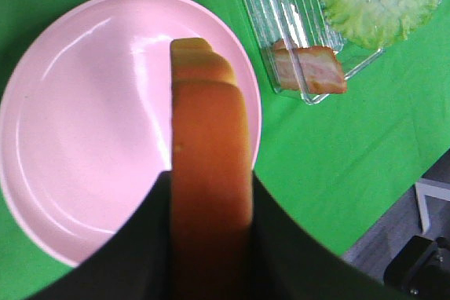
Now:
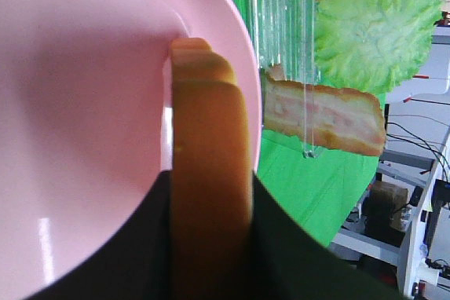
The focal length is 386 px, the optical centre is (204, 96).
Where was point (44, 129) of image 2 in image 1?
[101, 102]
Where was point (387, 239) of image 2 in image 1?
out of view
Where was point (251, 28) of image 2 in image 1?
[251, 16]
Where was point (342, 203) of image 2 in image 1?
[419, 151]
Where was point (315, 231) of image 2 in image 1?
[380, 175]
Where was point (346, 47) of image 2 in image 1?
[355, 9]
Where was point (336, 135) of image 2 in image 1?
[319, 83]
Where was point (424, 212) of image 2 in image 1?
out of view
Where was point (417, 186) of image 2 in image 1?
out of view
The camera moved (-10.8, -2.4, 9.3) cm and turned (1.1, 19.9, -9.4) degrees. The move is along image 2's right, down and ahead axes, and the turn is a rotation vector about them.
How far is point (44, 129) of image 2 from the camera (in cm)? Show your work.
Same point in image 1: (101, 102)
Lens distortion: small
Without the rotation = (101, 102) rotated by (-1.1, -19.9, 9.4) degrees = (-64, 79)
Parallax in x = -64 - 44 = -108 px
Pixels from centre = -64 - 204 = -268 px
Depth = (focal length * move right - pixels from centre * move ahead) / parallax = (386 * (-10.8) - (-268) * 9.3) / (-108) = (-4168.8 - (-2492.4)) / (-108) = -1676.4 / (-108) = 15.5 cm
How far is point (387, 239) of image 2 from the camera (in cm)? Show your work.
Same point in image 1: out of view, so can't triangulate
Depth: about 279.3 cm
